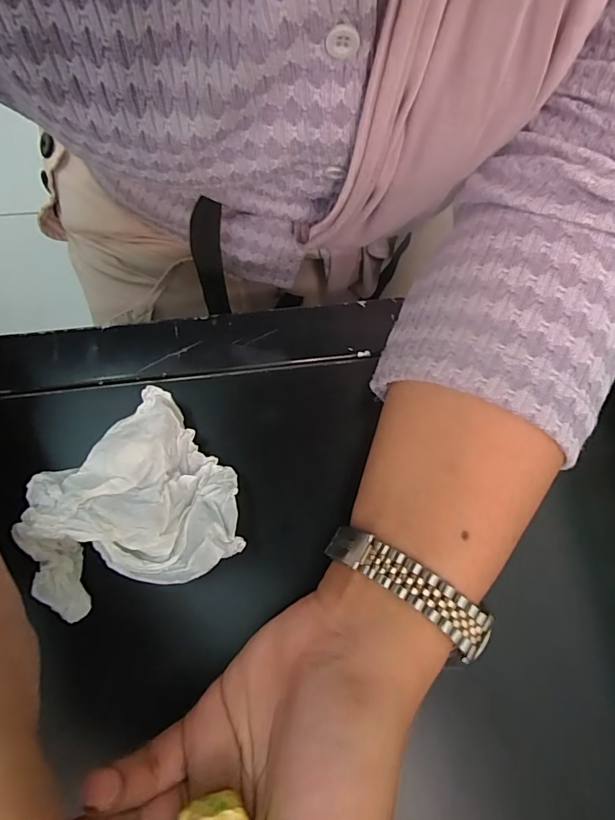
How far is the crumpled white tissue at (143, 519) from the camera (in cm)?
20.0
